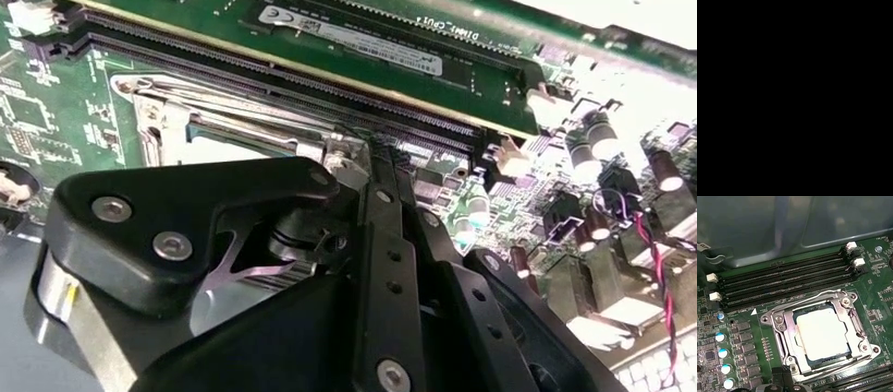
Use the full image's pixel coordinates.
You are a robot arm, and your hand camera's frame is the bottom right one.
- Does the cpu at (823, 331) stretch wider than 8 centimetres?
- no
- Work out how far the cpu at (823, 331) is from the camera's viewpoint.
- 17.0 centimetres
